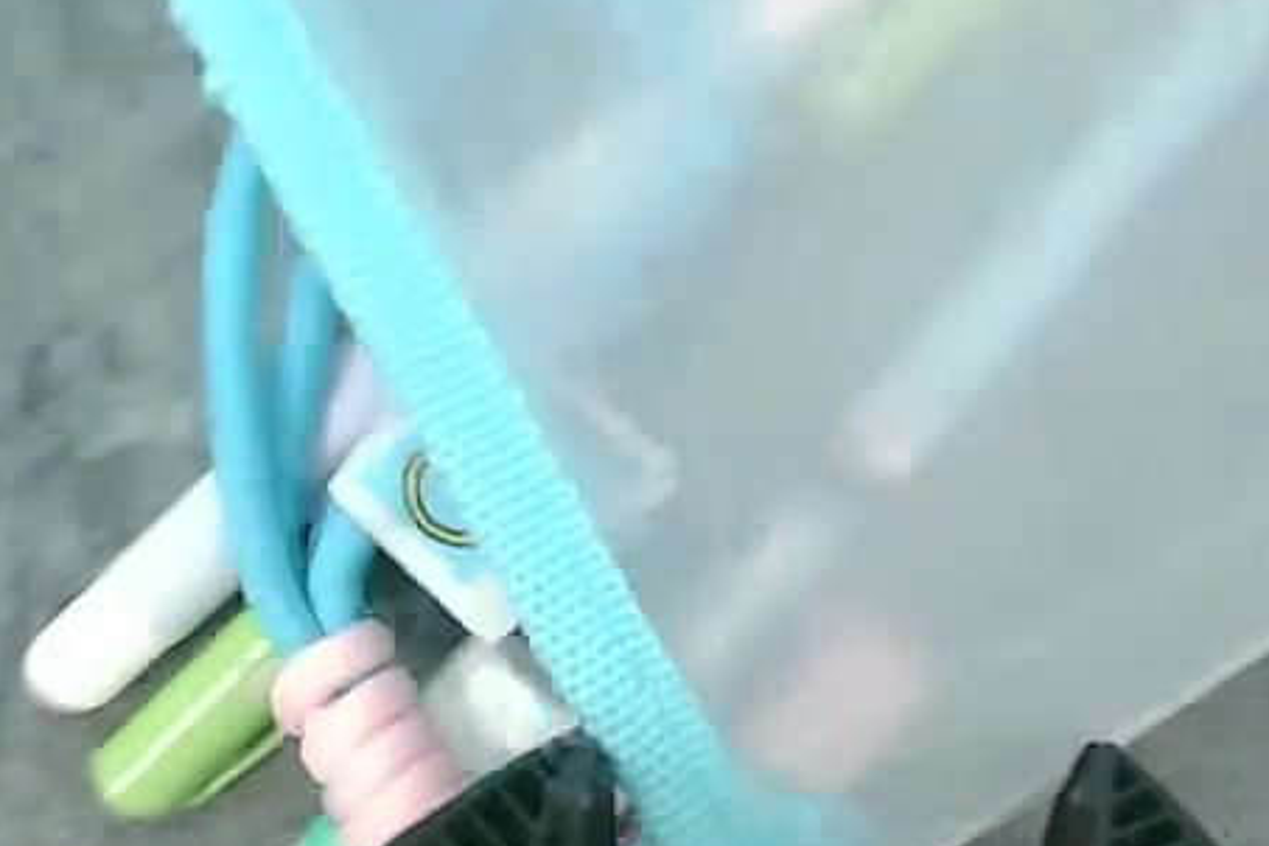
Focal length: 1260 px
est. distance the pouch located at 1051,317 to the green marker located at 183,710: 11.5 centimetres
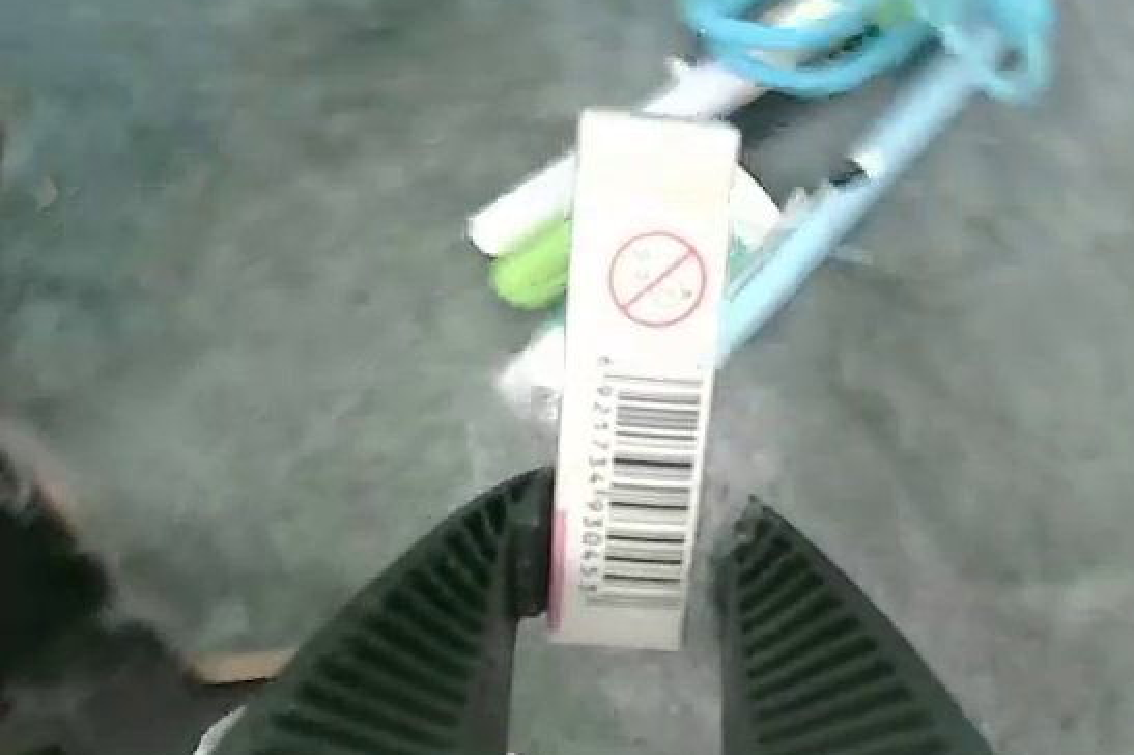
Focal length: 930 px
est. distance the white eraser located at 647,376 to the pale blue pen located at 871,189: 15.1 centimetres
